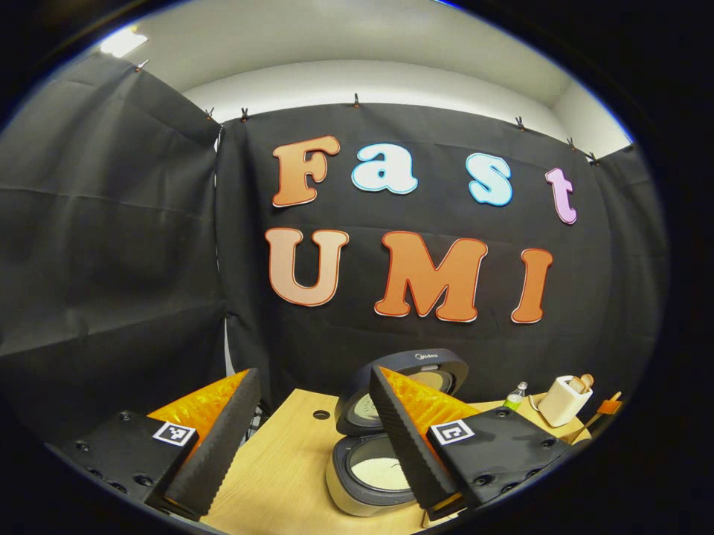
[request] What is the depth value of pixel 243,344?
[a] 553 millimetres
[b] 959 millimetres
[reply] b
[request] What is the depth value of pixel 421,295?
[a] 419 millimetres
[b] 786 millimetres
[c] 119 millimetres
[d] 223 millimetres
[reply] b
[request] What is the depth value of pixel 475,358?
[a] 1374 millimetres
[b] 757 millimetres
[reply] b
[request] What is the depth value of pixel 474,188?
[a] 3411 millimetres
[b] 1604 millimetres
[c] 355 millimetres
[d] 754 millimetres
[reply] d
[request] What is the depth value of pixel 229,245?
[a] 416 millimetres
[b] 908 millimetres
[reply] b
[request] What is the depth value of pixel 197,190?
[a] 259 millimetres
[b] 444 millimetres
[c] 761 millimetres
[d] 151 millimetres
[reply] c
